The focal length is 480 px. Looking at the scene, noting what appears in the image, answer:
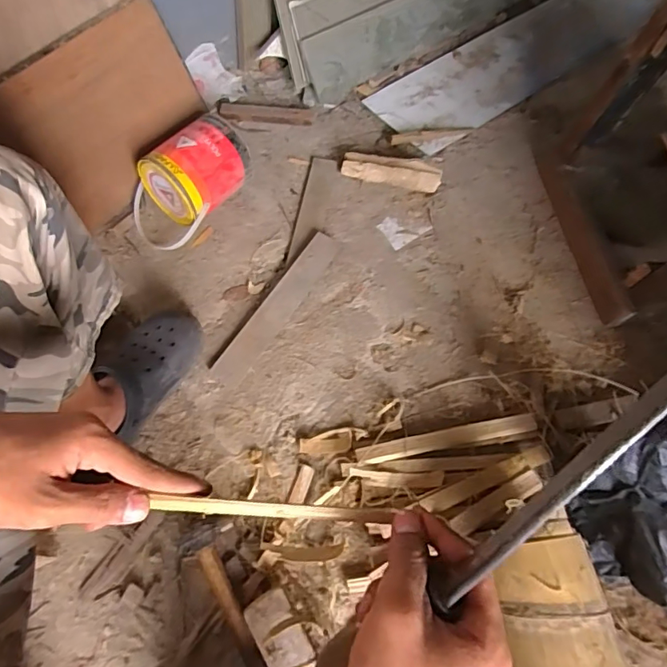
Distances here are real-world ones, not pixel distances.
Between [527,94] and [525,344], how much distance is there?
2.212 feet

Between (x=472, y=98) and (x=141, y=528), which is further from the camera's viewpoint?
(x=472, y=98)

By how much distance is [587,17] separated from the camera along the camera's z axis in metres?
1.330

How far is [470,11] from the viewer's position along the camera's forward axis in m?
1.226

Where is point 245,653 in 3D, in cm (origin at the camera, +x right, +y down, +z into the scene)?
(-12.2, 39.8, 67.2)

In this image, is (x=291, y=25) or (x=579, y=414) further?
(x=291, y=25)

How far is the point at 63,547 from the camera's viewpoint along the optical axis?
69.3 centimetres

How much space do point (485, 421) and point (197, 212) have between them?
57.7 centimetres

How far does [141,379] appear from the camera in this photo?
710 millimetres

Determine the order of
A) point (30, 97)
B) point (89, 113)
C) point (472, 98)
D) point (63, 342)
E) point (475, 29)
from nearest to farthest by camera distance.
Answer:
point (63, 342) → point (30, 97) → point (89, 113) → point (472, 98) → point (475, 29)

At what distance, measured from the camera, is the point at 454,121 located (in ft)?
3.581

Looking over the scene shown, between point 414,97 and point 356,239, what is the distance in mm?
446

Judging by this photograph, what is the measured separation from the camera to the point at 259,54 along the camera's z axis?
3.267 feet

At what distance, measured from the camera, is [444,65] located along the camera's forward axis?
116.8 centimetres

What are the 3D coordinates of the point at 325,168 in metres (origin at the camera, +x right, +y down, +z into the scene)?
(-0.023, -0.357, 0.981)

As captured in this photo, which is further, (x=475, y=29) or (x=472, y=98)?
(x=475, y=29)

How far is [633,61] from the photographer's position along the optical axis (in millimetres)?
803

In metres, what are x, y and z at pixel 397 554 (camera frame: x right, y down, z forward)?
(0.033, 0.125, 0.312)

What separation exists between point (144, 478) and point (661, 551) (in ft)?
1.900

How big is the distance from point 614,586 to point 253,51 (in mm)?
1156

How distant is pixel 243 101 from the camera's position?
1016mm

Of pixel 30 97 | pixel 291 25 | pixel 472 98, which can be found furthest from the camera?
pixel 472 98

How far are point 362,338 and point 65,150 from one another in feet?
2.014
